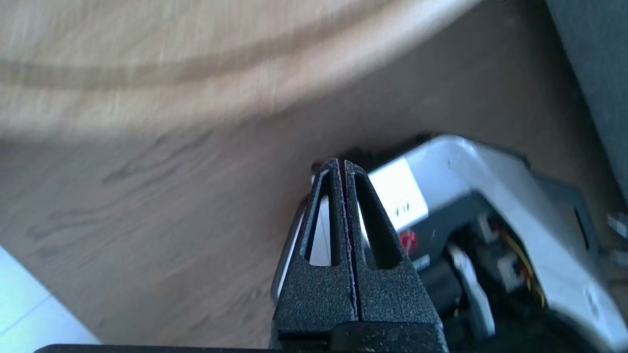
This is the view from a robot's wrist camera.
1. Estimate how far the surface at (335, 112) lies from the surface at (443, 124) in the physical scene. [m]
0.253 m
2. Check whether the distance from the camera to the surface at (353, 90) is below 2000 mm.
yep
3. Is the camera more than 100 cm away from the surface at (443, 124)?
nope
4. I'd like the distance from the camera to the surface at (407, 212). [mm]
483 mm
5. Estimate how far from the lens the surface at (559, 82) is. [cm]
72.8 cm
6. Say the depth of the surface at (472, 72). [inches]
27.7 in
